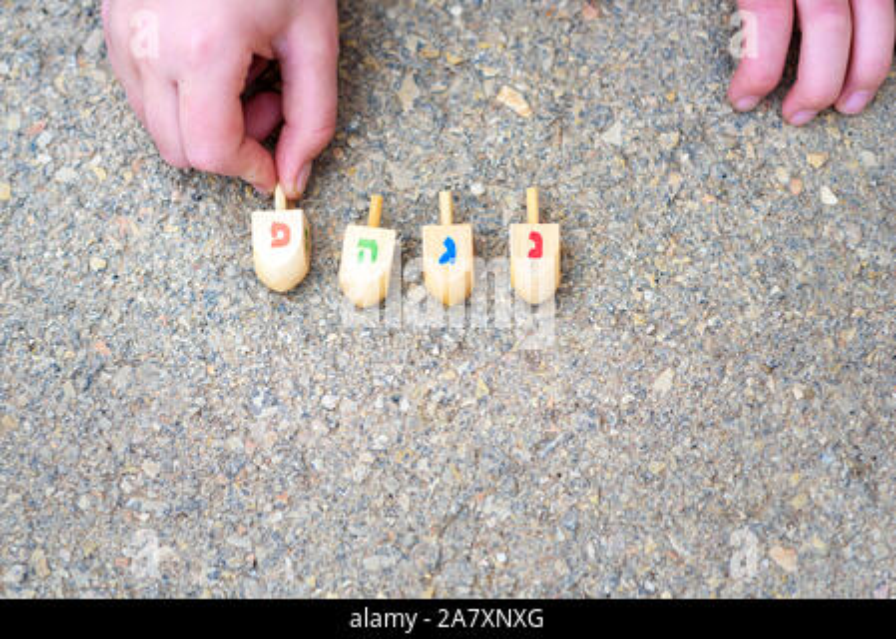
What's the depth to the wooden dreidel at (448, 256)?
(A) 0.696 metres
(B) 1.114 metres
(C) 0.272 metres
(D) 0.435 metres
D

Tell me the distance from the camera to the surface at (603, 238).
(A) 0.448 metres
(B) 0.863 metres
A

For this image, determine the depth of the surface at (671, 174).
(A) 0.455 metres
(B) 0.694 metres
A

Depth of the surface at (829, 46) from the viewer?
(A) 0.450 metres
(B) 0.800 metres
A

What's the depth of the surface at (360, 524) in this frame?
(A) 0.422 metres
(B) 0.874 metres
A

